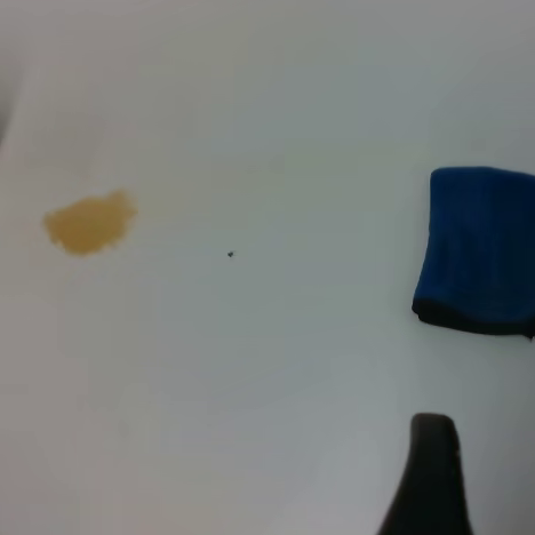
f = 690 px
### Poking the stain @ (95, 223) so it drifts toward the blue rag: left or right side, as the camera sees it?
Left

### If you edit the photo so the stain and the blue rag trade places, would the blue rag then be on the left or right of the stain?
Left

